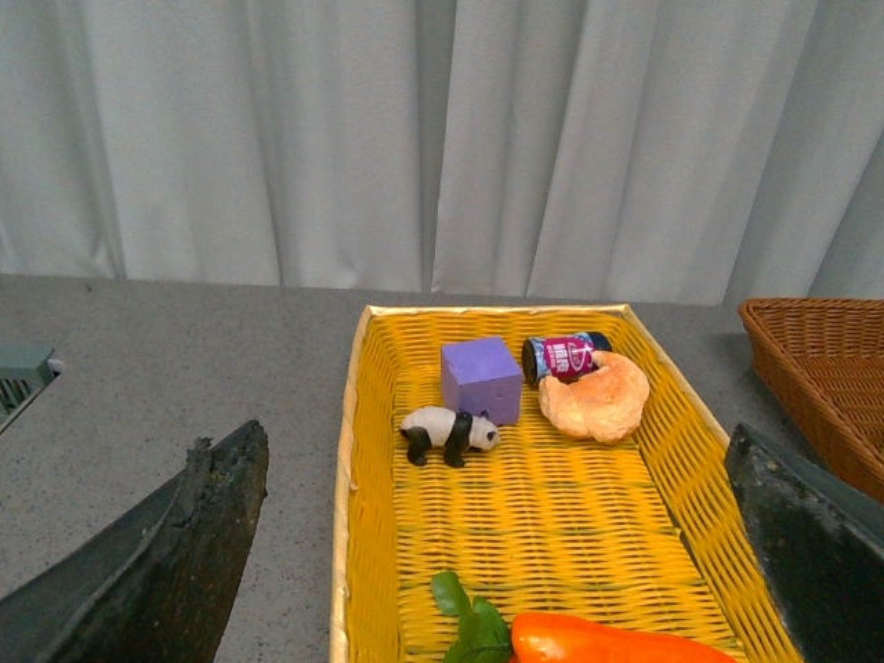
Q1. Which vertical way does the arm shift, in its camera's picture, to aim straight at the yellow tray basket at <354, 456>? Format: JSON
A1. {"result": "down"}

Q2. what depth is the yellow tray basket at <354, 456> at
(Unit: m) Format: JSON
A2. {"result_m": 0.382}

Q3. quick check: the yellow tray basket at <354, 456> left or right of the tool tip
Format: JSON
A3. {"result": "left"}

